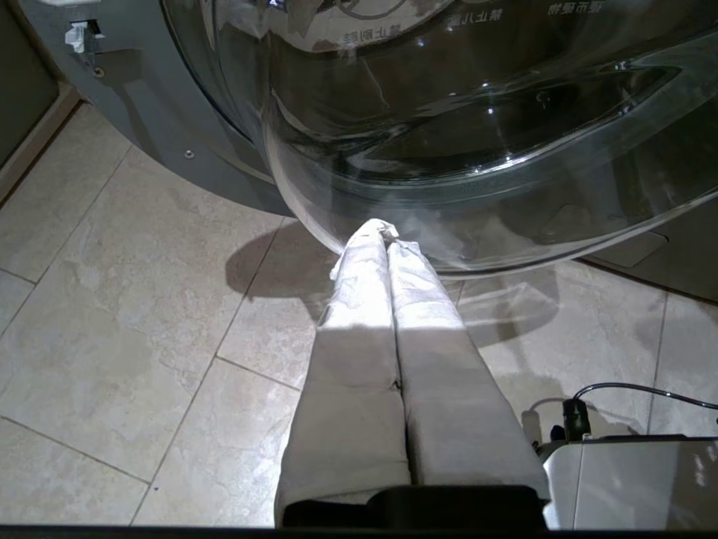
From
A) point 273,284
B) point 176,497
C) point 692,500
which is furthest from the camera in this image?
point 273,284

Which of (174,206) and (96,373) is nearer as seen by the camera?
(96,373)

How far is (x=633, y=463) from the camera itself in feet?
1.64

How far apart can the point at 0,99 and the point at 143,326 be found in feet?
1.45

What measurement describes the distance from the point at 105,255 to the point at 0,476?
1.178 feet

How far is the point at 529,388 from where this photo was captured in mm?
740

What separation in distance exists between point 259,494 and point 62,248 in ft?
1.73

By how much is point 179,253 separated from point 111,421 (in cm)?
28.4

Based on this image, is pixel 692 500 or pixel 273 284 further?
pixel 273 284

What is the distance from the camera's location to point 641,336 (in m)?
0.78

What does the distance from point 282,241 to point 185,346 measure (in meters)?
0.23

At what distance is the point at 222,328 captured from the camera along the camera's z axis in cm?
76.8

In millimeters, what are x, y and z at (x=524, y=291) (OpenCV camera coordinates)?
(266, 36, 797)

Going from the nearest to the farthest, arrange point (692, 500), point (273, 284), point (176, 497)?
point (692, 500) → point (176, 497) → point (273, 284)

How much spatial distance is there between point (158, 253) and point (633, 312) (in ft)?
2.58

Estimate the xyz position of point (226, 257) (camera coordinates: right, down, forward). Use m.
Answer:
(-0.226, -0.021, 0.818)

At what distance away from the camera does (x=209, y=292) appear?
792 millimetres

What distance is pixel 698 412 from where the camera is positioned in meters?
0.74

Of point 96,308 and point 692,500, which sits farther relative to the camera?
point 96,308

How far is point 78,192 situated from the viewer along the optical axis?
0.86 meters

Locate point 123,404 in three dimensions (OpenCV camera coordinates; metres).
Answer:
(-0.356, 0.204, 0.715)

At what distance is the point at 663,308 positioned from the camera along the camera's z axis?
2.615 feet

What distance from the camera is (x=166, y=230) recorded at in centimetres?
83.4
